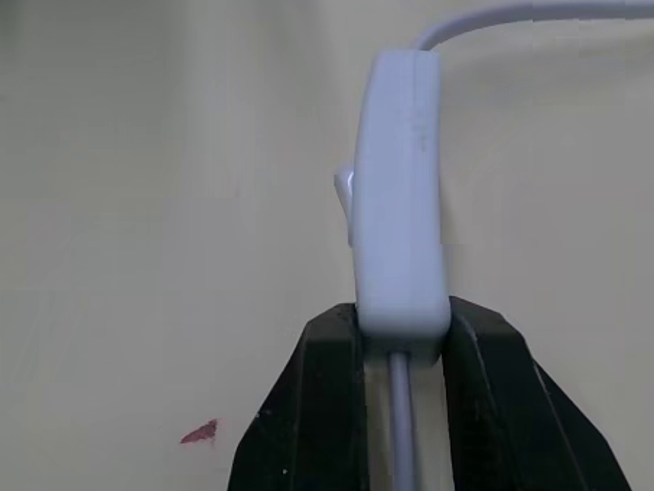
Pixel (101, 488) and the switch near (399, 197): distance in cm? Return JSON. Answer: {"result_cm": 7.6}
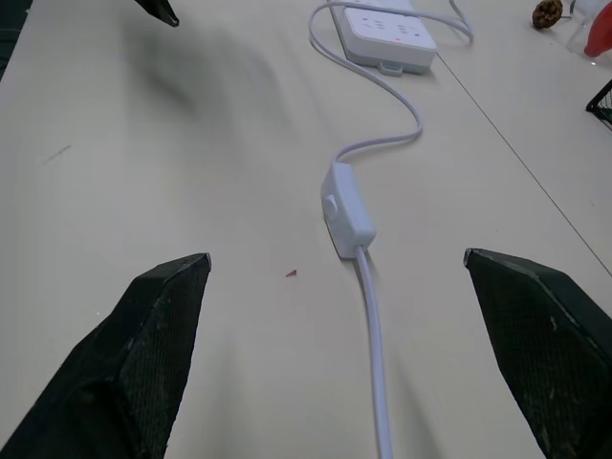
Pixel (591, 212) and the switch near (346, 209): distance in cm? Return JSON. Answer: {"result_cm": 22.9}
